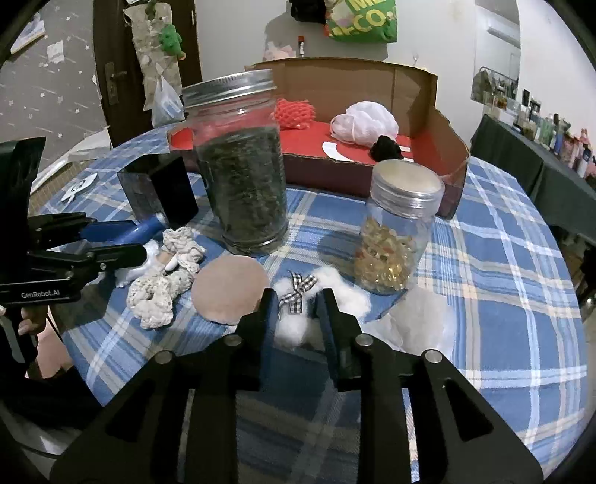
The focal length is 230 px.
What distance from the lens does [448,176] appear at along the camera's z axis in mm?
162

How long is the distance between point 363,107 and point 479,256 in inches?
10.16

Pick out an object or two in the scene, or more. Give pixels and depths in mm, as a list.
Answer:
- white fluffy toy [294,331]: 120 mm
- brown round disc [229,290]: 142 mm

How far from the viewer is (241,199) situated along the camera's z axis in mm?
140

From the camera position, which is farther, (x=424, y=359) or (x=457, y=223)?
(x=457, y=223)

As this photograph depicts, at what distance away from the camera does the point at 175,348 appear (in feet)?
0.386

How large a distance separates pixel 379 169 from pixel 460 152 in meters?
0.133

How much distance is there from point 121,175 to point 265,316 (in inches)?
7.83

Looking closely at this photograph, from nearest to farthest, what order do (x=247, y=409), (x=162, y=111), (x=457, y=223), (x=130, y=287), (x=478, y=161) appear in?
(x=247, y=409) < (x=130, y=287) < (x=457, y=223) < (x=478, y=161) < (x=162, y=111)

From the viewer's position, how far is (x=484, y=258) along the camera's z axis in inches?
6.07

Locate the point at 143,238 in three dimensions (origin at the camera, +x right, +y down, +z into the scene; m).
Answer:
(-0.131, 0.001, 0.167)

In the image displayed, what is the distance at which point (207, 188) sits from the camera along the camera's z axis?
0.461ft

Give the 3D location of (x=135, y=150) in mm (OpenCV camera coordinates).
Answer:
(-385, -207, 423)

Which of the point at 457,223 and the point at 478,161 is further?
the point at 478,161

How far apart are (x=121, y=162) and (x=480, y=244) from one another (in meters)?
0.618

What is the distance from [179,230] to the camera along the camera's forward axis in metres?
0.156

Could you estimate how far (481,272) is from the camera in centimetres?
14.4

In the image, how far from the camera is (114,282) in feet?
0.503
